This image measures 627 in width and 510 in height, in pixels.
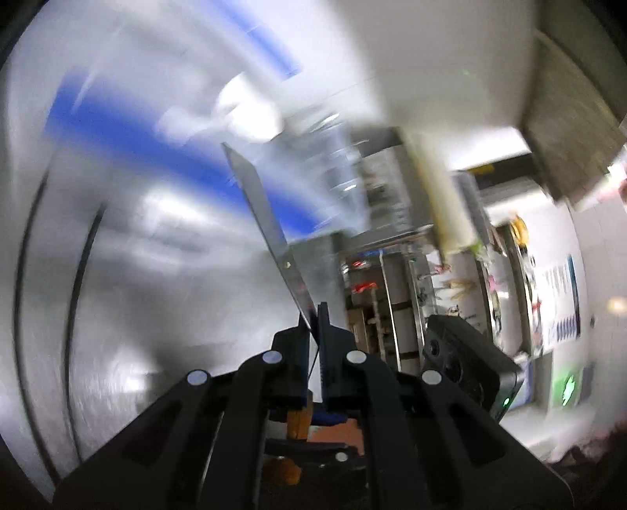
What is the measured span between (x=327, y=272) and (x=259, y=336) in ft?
0.800

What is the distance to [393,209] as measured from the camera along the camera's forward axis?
0.534 meters

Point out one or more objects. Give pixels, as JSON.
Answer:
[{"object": "blade", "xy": [270, 235]}]

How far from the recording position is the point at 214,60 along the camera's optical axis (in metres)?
0.287

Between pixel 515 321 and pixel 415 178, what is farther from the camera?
pixel 515 321

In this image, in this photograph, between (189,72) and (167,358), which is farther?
(189,72)

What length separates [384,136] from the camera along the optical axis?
0.569m

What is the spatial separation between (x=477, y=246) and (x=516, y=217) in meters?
1.850

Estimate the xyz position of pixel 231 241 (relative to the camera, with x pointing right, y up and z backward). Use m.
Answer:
(-0.093, 0.019, -0.265)

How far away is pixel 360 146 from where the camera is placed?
599 mm

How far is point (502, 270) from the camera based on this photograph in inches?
79.10

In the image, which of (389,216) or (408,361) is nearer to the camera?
(389,216)

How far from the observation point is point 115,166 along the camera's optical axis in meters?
0.147

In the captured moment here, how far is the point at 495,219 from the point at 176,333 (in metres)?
2.224

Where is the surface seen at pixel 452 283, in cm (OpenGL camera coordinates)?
(148.1, -26.9, -226.0)

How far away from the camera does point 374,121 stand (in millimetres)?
514

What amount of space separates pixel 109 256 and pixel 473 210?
878mm

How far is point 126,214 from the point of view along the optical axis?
0.156m
